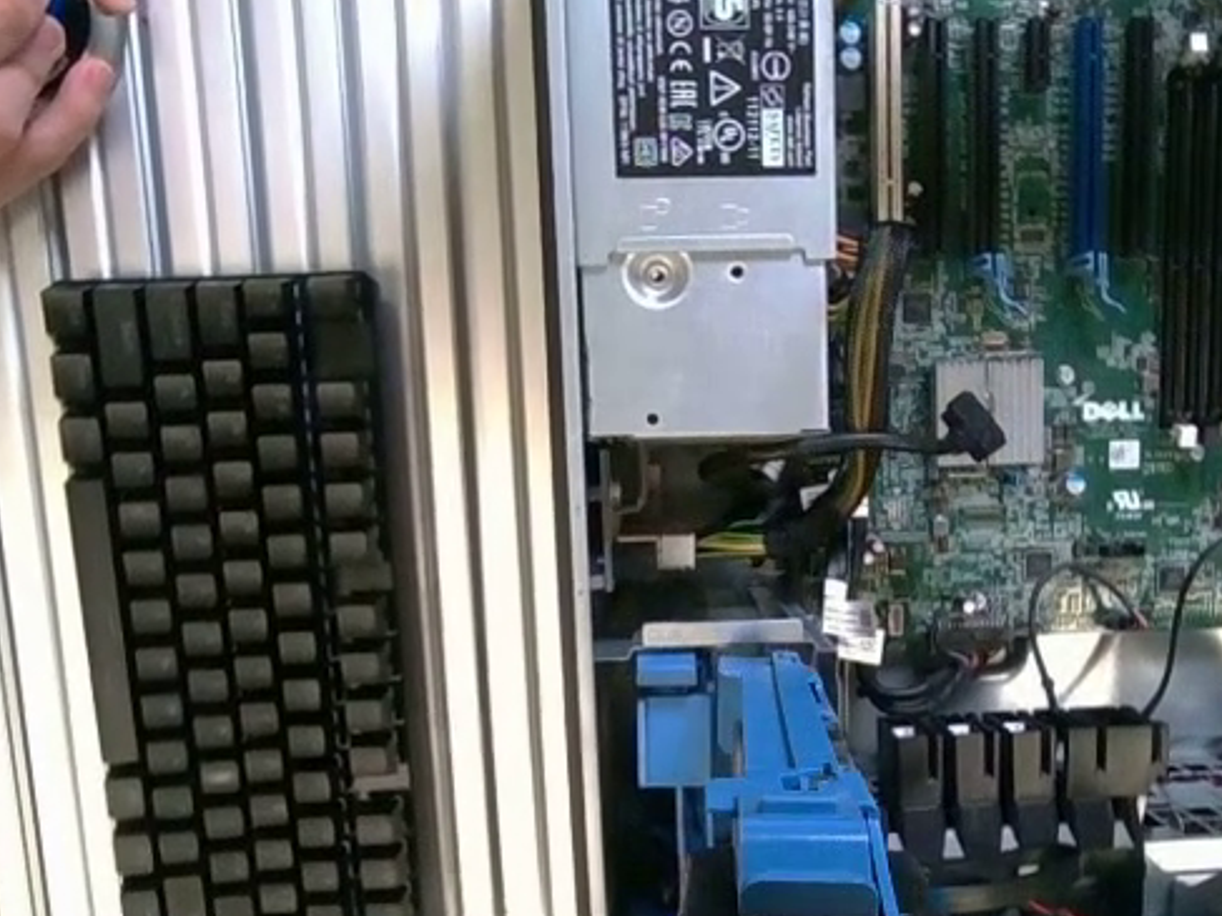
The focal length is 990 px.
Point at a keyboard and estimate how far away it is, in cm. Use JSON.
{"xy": [217, 430], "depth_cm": 37.7}
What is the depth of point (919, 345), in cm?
40.3
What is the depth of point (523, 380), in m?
0.412
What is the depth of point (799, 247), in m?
0.251
